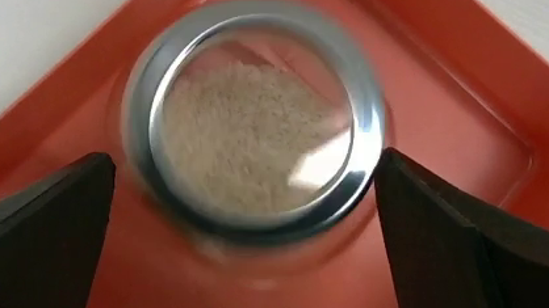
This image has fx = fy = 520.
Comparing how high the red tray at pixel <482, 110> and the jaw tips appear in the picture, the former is higher.
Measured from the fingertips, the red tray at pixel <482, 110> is 15.1 cm away.
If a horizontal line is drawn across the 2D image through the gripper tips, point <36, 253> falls below it.
